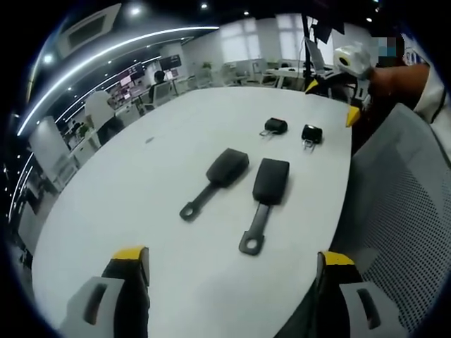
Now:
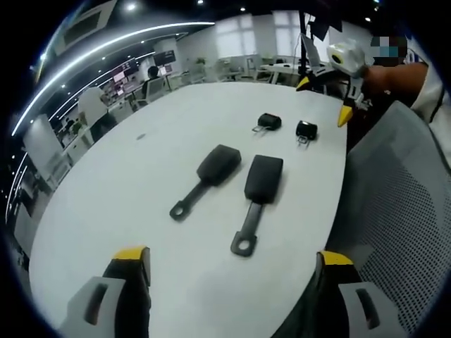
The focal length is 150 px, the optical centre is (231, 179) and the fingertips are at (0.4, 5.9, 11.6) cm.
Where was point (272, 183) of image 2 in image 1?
[279, 185]
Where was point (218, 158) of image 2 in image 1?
[226, 161]
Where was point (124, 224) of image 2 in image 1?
[132, 225]
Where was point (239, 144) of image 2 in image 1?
[247, 148]
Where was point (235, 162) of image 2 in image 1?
[243, 165]
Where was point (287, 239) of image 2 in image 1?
[293, 239]
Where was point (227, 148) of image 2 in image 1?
[236, 151]
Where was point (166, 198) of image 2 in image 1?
[175, 200]
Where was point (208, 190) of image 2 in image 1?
[218, 192]
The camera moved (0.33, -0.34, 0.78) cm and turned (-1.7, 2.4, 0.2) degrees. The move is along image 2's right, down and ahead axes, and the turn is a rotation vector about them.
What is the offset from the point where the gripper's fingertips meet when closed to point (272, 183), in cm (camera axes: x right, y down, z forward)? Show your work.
Same point in image 1: (279, 185)
Lens distortion: small
With the camera's turn undone = (279, 185) rotated by (1.7, -2.4, -0.2) degrees = (272, 180)
Disparity in y = 180 - 183 = -3 px, too small to triangulate
Estimated depth ≈ 20.9 cm
Right of the camera ≈ 5.9 cm
Down from the camera ≈ 0.6 cm
Offset = (right, down, depth) - fingertips = (5.9, 0.6, 20.9) - (0.4, 5.9, 11.6) = (5.5, -5.3, 9.3) cm
Between the fingers? no
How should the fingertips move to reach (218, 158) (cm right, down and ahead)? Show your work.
Same point in image 1: (226, 161)
Lens distortion: small
With the camera's turn undone = (226, 161) rotated by (1.7, -2.4, -0.2) degrees = (220, 156)
Disparity in x = 220 - 218 = 2 px, too small to triangulate
Estimated depth ≈ 24.8 cm
Right of the camera ≈ -2.3 cm
Down from the camera ≈ -3.5 cm
Offset = (right, down, depth) - fingertips = (-2.3, -3.5, 24.8) - (0.4, 5.9, 11.6) = (-2.7, -9.4, 13.2) cm
Between the fingers? no
